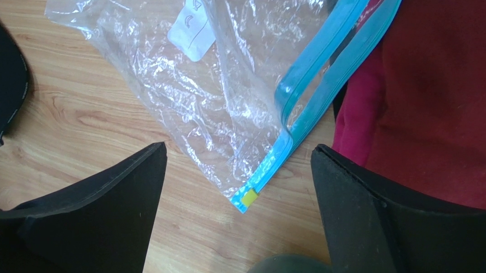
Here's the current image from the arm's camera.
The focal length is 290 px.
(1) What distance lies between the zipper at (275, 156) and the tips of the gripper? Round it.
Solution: 0.07 meters
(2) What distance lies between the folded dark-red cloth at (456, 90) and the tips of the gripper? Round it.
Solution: 0.11 meters
